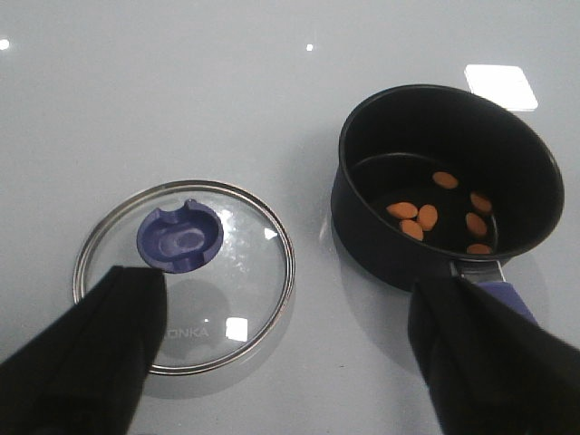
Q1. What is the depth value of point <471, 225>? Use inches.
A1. 16 inches

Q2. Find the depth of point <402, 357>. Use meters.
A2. 0.34 meters

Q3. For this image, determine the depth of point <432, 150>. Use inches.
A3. 17 inches

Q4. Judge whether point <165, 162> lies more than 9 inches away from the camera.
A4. Yes

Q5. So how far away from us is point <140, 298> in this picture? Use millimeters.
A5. 91 millimeters

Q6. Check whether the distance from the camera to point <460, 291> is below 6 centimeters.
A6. No

